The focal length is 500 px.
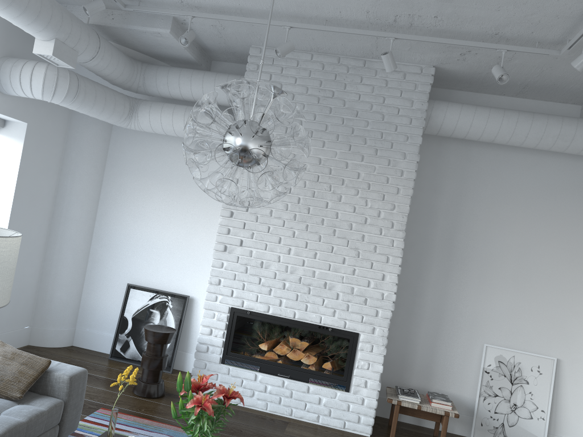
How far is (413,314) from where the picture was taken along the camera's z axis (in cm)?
484

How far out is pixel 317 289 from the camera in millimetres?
4408

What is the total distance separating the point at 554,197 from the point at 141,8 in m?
3.99

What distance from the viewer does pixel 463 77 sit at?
451 cm

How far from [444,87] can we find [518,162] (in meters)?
0.99

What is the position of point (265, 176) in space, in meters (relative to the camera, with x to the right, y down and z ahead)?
(-0.11, -0.17, 2.05)

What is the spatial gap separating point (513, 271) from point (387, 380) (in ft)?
5.16

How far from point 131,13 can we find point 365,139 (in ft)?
7.51

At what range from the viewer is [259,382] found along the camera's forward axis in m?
4.46

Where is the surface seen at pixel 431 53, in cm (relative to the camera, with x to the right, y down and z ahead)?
(114, -134, 410)

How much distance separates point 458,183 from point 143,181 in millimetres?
3202

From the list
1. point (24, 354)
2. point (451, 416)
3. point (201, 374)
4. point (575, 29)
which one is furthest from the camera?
point (201, 374)

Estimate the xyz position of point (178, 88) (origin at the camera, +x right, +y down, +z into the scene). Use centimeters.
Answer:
(-109, -125, 485)

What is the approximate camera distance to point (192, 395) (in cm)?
207

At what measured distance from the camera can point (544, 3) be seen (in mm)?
3036

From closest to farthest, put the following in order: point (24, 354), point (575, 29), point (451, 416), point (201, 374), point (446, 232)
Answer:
point (24, 354) → point (575, 29) → point (451, 416) → point (201, 374) → point (446, 232)

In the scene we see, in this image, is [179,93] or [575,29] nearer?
[575,29]

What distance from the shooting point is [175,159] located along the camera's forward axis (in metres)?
5.31

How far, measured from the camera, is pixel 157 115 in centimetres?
484

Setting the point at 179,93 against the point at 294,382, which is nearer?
the point at 294,382

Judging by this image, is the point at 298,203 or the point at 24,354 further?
the point at 298,203

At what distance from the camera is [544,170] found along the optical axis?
186 inches

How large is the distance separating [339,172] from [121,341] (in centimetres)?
282
